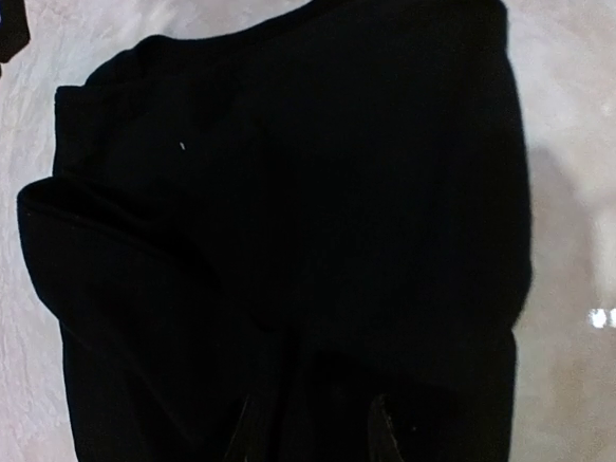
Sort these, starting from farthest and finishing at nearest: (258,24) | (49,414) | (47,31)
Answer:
(47,31)
(49,414)
(258,24)

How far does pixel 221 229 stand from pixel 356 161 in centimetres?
5.9

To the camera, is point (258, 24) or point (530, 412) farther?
point (258, 24)

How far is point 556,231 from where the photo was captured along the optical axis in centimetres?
10.7

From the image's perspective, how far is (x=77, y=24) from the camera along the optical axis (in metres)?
0.229

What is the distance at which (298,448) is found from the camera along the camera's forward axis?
122 millimetres

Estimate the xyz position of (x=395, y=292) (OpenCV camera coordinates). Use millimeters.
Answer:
(29, 21, 117)

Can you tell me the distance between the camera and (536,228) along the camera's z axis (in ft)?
0.359

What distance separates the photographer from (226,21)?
0.165 meters

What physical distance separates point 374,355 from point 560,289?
0.233 feet

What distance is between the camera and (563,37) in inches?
4.23

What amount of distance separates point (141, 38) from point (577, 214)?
0.821ft

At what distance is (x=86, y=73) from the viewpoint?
210 millimetres

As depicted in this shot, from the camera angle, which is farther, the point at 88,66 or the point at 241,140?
the point at 88,66

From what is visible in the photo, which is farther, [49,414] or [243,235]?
[49,414]

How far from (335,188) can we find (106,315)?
99mm

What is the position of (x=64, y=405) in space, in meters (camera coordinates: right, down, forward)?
(-0.170, 0.122, 0.191)

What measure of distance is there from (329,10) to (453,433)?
174 mm

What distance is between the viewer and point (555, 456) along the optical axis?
0.096 m

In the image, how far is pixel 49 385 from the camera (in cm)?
19.9

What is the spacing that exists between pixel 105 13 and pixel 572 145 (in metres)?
0.310

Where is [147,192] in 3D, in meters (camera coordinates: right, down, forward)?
(-0.074, -0.017, 0.153)

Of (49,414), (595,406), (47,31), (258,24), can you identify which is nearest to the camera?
(595,406)
